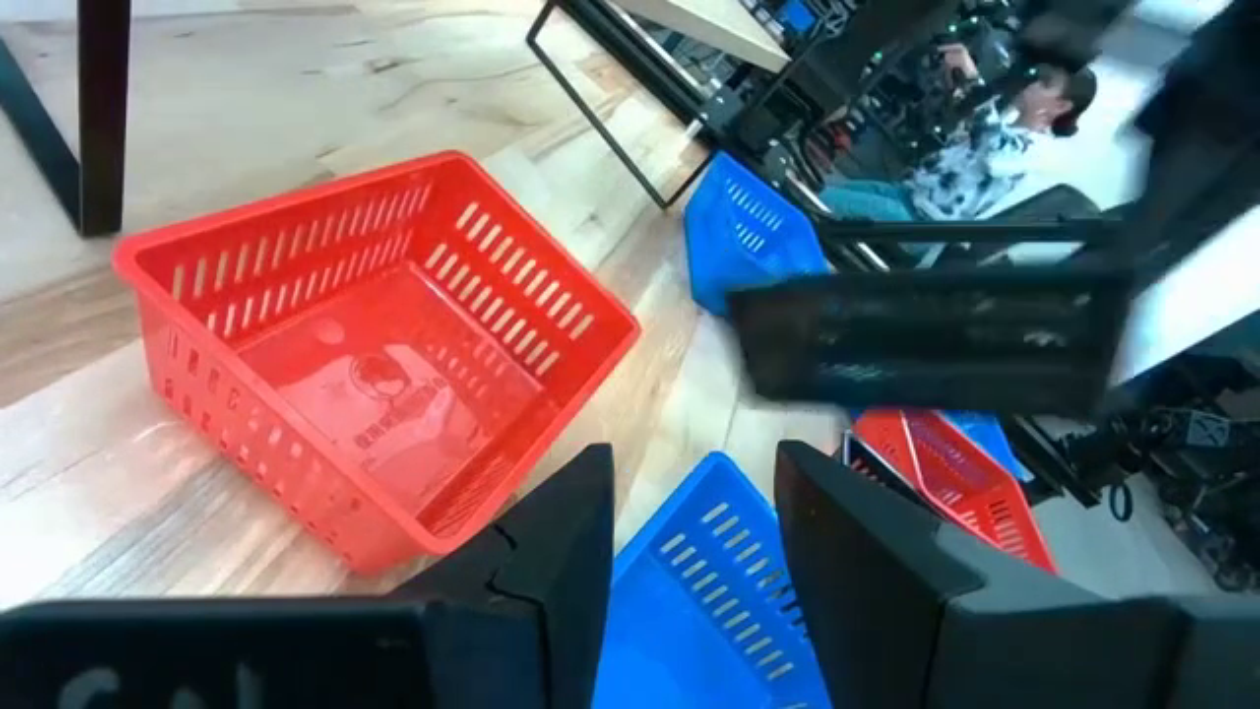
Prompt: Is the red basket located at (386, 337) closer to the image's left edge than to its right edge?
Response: Yes

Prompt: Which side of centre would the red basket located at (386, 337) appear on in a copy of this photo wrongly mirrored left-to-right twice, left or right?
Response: Left

